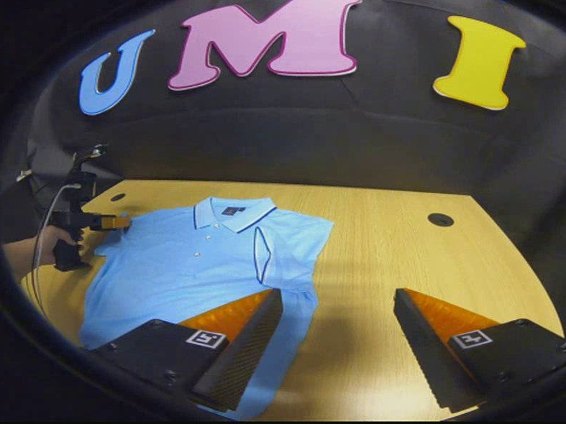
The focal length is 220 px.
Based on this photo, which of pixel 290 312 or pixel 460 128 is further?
pixel 460 128

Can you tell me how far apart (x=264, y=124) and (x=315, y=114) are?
0.368ft

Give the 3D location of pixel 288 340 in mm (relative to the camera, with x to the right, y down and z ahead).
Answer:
(-4, 163, 205)

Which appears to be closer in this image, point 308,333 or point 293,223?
point 308,333

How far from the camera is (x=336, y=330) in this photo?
21.0 cm

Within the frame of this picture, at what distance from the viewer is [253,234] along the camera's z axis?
385 millimetres

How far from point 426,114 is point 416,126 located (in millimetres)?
40

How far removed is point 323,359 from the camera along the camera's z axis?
17.7 centimetres

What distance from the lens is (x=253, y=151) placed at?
0.50 meters

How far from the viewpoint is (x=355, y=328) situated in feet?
0.68

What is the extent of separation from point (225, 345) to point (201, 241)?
32.2cm

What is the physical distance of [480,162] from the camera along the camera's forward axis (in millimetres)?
339

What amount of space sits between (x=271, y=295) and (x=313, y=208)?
32.9 cm

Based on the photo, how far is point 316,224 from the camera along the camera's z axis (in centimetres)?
39.2

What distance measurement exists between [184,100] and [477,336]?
2.002 feet

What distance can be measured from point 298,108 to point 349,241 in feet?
1.00

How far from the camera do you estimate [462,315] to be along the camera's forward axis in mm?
72

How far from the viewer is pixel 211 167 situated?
1.860 feet

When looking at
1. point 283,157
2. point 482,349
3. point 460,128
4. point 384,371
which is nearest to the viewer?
point 482,349

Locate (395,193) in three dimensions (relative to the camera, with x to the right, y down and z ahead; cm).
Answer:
(27.2, -5.3, 48.0)

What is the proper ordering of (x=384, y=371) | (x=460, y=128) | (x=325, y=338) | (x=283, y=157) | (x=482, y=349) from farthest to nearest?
1. (x=283, y=157)
2. (x=460, y=128)
3. (x=325, y=338)
4. (x=384, y=371)
5. (x=482, y=349)

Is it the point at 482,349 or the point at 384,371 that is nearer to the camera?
the point at 482,349

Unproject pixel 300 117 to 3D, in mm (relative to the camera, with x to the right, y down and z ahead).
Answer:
(26, -216, 401)
